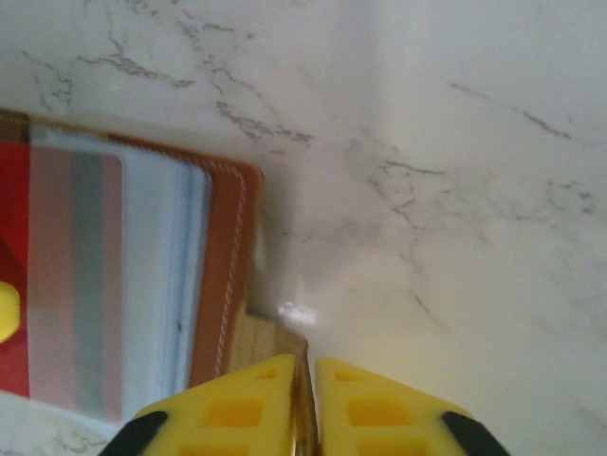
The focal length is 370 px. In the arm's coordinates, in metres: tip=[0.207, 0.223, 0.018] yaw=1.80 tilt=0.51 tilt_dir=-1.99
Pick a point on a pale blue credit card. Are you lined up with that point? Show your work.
Pale blue credit card: pixel (153, 275)
Going straight down, the gripper lands at: (315, 363)
Offset right in the picture ≈ -0.050 m
Offset up in the picture ≈ 0.021 m
Picture right, in the arm's axes = (cos(yaw), sin(yaw)) = (cos(1.80), sin(1.80)) = (-0.227, 0.974)
Picture up, in the arm's axes = (-sin(yaw), cos(yaw)) = (-0.974, -0.227)
Move = offset right × picture right + offset up × picture up = -0.050 × (-0.227, 0.974) + 0.021 × (-0.974, -0.227) = (-0.009, -0.053) m
Target = tip + move = (0.207, 0.223) + (-0.009, -0.053) = (0.198, 0.170) m
Length of the move = √((-0.009)² + (-0.053)²) = 0.054 m
Lined up (within 0.02 m)? 0.054 ≥ 0.02, so no
